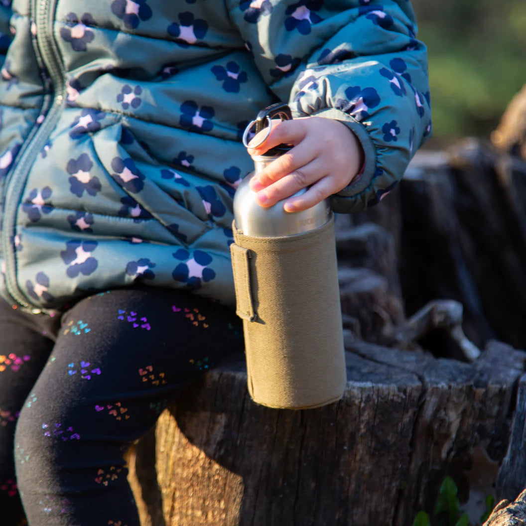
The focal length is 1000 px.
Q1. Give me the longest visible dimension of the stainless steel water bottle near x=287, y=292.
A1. 202 mm

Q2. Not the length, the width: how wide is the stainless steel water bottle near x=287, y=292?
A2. 68 mm

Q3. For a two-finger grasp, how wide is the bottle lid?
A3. 36 mm

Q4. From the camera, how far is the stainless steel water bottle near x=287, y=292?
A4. 665 mm

